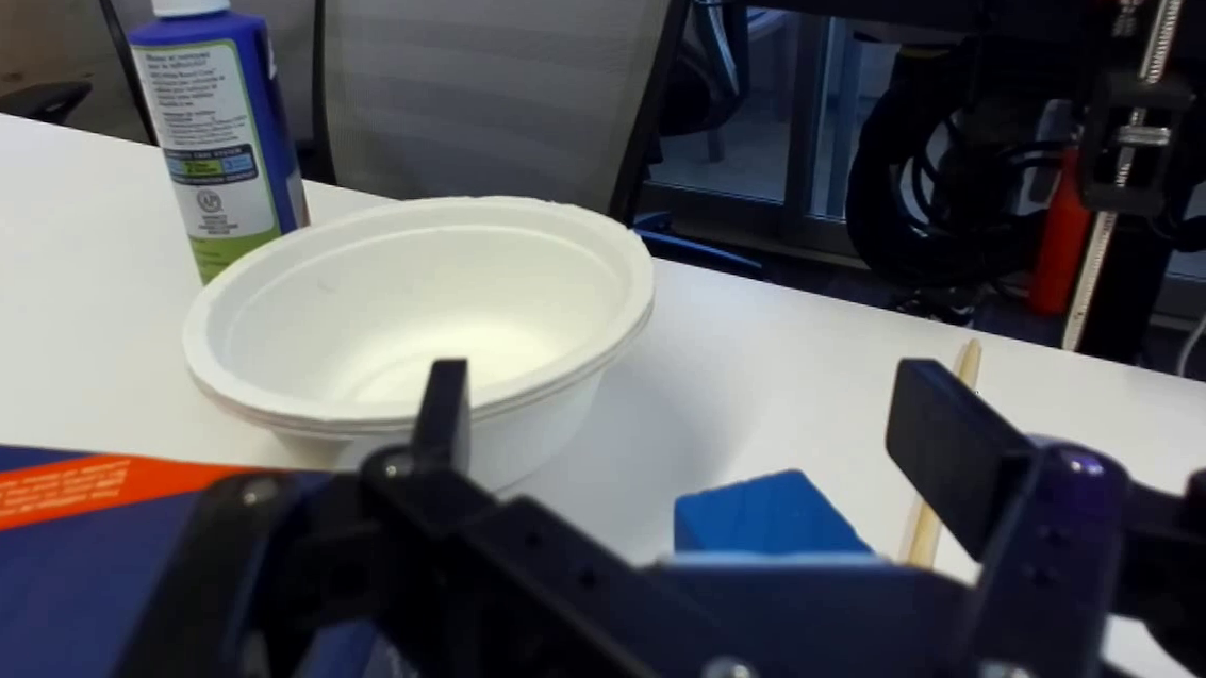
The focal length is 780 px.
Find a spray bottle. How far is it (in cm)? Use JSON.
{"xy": [200, 51], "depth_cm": 28.6}
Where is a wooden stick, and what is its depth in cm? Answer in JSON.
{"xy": [929, 541], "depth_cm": 23.3}
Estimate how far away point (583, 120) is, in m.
0.605
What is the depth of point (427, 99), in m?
0.725
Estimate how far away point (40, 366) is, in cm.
35.8
